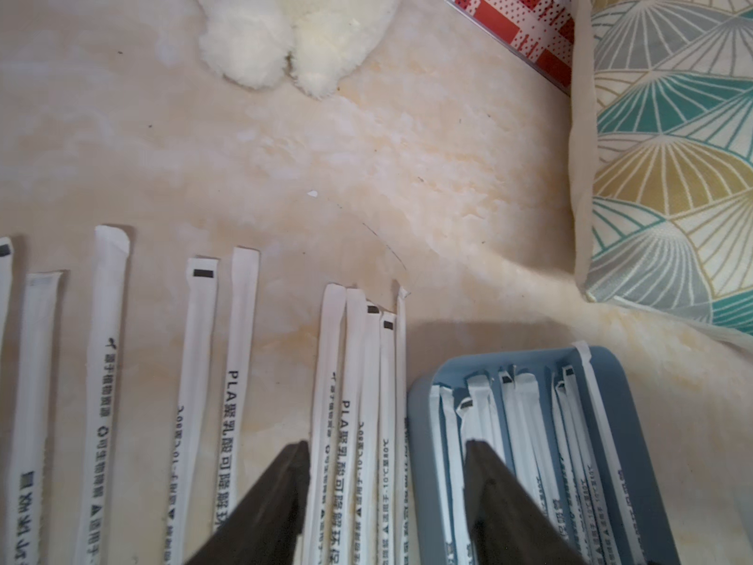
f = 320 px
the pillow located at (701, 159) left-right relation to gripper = Right
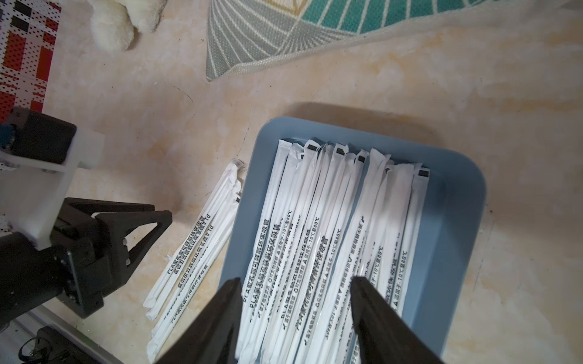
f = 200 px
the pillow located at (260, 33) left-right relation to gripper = Left
